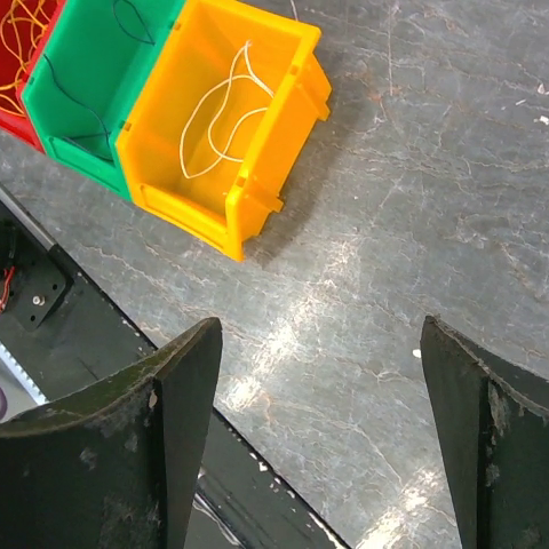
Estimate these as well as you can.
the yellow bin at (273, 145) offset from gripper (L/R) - Left 0.03 metres.
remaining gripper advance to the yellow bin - 0.21 metres.
